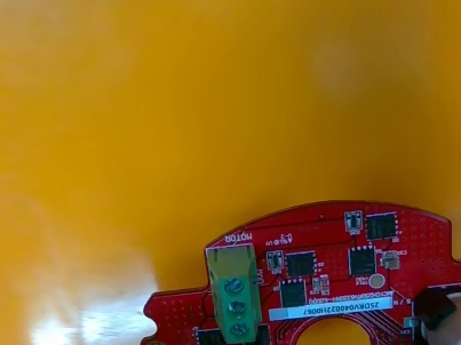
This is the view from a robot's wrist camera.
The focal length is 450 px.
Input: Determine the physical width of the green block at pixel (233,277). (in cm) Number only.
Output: 1.0
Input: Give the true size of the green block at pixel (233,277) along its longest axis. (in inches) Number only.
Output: 0.9
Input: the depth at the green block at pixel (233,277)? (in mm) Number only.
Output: 100
